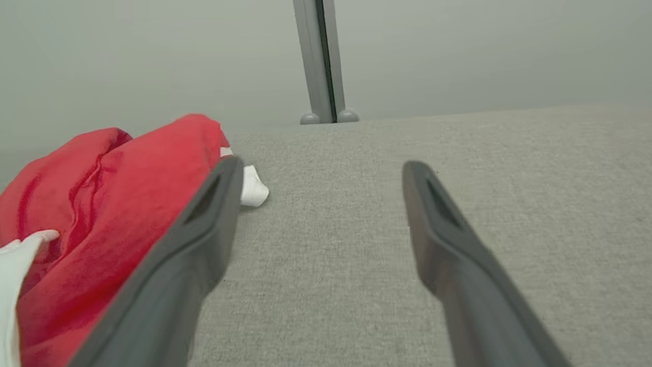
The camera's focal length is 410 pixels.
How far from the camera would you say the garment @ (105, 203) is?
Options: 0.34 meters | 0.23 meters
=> 0.23 meters
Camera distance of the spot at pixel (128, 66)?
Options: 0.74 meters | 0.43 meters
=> 0.74 meters
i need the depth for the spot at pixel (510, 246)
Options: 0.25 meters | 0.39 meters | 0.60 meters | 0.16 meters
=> 0.25 meters
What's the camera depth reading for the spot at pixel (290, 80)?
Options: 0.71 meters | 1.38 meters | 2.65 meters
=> 0.71 meters
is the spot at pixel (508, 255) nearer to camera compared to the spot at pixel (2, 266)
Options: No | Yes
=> No
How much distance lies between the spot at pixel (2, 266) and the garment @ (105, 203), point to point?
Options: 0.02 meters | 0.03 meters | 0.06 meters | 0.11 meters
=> 0.06 meters
